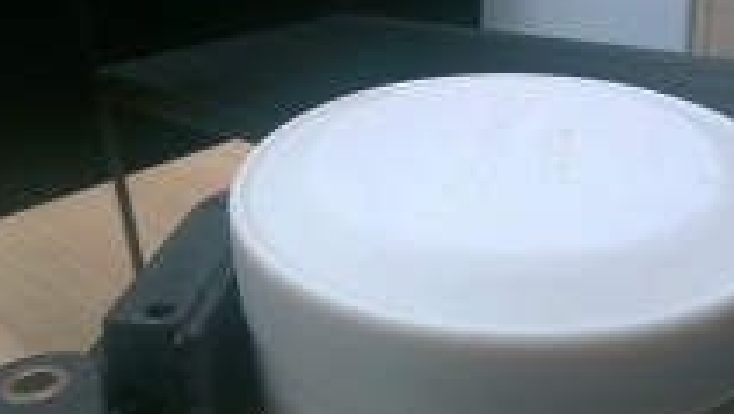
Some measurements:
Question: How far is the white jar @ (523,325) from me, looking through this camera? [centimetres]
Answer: 4.8cm

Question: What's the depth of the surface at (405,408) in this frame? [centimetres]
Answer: 5.2cm

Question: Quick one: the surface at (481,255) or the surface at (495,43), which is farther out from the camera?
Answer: The surface at (495,43)

